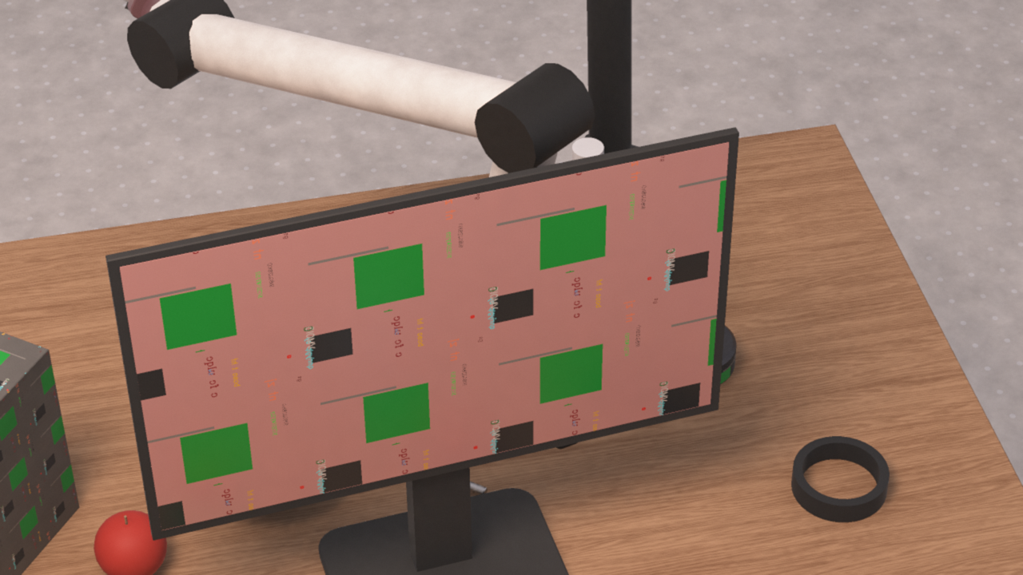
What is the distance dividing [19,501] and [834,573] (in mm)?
774

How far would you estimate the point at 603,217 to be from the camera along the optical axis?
197.3 centimetres

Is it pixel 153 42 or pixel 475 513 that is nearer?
pixel 475 513

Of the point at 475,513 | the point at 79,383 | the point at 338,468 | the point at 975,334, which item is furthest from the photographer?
the point at 975,334

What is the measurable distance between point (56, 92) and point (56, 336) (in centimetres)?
175.2

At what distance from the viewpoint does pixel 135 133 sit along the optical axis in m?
4.058

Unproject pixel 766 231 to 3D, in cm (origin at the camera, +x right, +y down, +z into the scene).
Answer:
(28.5, -6.2, 259.3)

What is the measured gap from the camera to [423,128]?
4063mm

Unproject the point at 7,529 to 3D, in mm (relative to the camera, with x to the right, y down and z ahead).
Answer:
(-472, 227, 2178)

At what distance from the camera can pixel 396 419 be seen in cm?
205.6

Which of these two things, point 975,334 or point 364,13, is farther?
point 364,13

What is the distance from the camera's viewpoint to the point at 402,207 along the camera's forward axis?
189.8 centimetres

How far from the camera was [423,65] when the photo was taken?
2.323 m

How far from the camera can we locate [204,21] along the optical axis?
7.985ft

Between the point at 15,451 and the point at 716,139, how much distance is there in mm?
714

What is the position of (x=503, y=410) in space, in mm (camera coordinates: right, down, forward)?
(-7, 110, 2090)

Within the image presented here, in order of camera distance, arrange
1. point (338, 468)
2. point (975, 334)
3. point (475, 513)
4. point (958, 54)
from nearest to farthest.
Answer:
point (338, 468)
point (475, 513)
point (975, 334)
point (958, 54)

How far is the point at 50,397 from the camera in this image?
7.138 ft

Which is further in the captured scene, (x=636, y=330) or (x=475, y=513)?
(x=475, y=513)

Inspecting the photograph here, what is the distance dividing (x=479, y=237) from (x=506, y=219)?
28 millimetres

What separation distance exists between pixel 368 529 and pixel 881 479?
1.656 ft

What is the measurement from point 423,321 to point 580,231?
155 mm

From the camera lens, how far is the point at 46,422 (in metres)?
2.183
